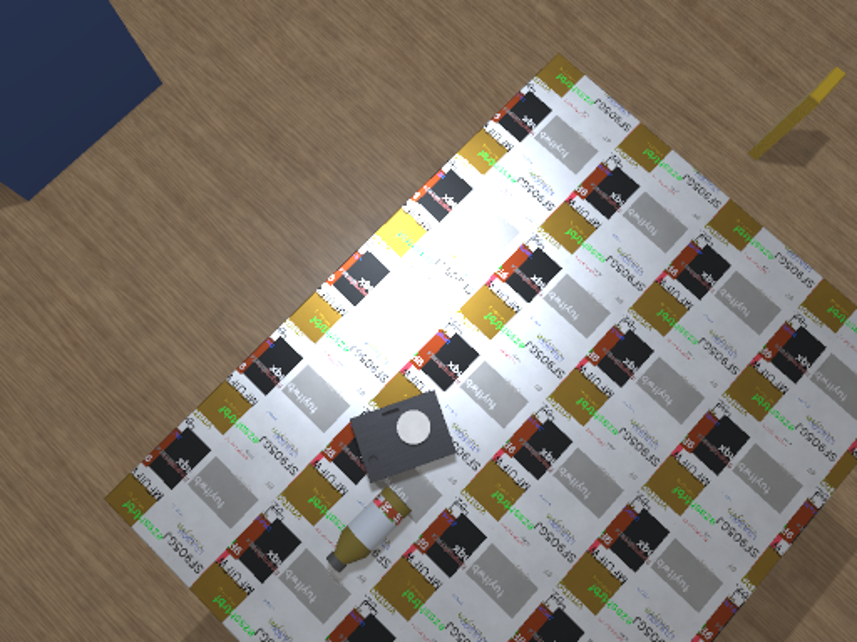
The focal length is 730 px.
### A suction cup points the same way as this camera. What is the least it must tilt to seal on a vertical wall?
79 deg

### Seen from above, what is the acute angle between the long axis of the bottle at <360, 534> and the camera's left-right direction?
45 deg

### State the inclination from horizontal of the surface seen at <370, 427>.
0 deg

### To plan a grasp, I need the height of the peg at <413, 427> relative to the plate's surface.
0.6 centimetres

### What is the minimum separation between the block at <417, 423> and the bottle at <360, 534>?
1.1 centimetres

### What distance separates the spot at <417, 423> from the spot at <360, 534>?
17.9 centimetres

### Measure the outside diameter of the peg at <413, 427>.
5.1 centimetres

